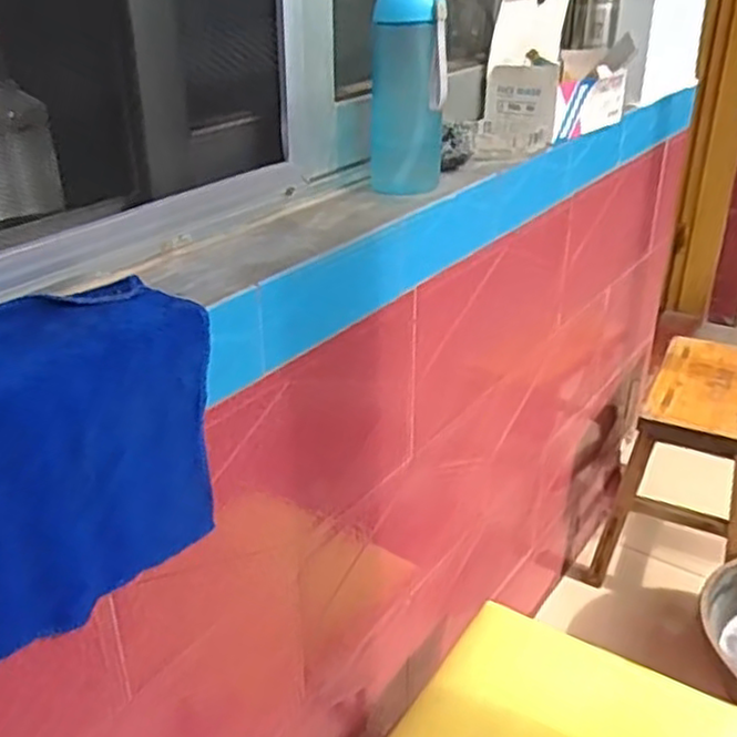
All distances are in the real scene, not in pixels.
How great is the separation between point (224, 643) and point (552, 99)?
28.05 inches

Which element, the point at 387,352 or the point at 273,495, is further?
the point at 387,352

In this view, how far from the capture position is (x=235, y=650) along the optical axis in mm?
666

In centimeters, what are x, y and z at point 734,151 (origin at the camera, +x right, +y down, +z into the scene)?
(97.1, -58.8, 221.7)

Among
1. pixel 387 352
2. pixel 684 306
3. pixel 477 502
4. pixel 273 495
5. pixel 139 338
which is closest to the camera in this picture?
pixel 139 338

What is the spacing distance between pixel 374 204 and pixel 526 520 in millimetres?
671

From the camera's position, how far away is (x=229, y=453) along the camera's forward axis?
1.908ft

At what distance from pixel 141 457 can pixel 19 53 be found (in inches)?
13.71

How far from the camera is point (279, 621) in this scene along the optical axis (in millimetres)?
714

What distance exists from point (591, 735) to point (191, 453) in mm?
524

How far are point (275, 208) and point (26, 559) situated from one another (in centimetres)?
40.1

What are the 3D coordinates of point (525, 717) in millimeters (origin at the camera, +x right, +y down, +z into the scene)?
(153, 351, 809)

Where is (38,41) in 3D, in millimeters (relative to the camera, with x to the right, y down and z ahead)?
(-267, -264, 591)

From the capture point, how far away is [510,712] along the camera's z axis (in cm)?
81.4

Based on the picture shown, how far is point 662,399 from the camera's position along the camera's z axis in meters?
1.315

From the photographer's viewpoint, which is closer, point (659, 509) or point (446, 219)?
point (446, 219)

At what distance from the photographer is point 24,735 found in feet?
1.570

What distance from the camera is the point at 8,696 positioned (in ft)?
1.504

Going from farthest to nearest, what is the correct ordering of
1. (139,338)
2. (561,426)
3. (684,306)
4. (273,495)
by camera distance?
1. (684,306)
2. (561,426)
3. (273,495)
4. (139,338)

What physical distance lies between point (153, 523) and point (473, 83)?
0.712 m

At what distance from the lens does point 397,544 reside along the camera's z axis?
869 millimetres

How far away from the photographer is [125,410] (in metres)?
0.479

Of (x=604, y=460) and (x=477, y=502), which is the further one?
(x=604, y=460)
